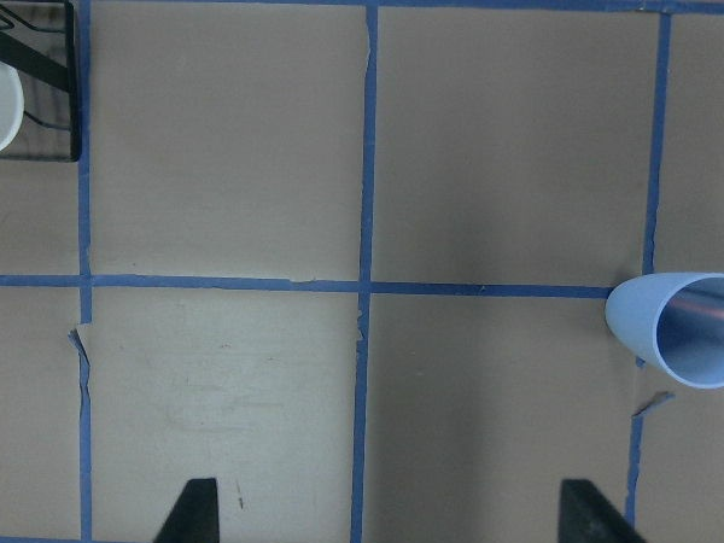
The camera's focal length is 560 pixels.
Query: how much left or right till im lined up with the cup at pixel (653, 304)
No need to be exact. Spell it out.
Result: one hundred ninety-eight millimetres right
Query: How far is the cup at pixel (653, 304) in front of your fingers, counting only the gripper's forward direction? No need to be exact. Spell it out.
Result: two hundred twenty-six millimetres
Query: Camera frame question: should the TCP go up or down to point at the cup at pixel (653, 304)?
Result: up
